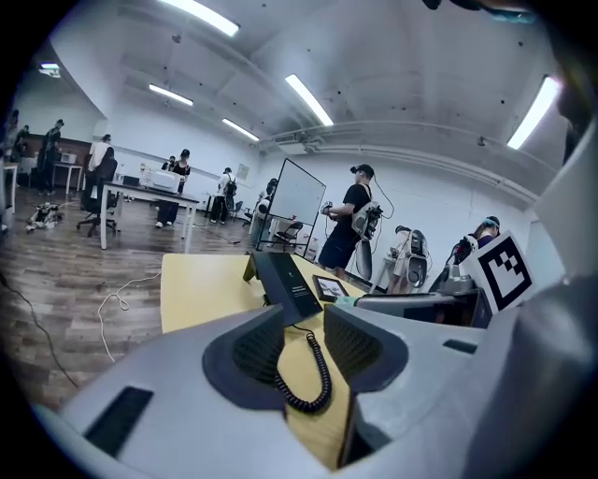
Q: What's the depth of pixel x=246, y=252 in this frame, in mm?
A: 2426 mm
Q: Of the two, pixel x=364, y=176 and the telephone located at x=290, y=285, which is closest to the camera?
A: the telephone located at x=290, y=285
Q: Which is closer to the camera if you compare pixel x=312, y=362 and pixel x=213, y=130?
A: pixel x=312, y=362
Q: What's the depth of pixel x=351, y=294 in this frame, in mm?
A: 477 mm
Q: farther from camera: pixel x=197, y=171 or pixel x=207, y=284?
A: pixel x=197, y=171
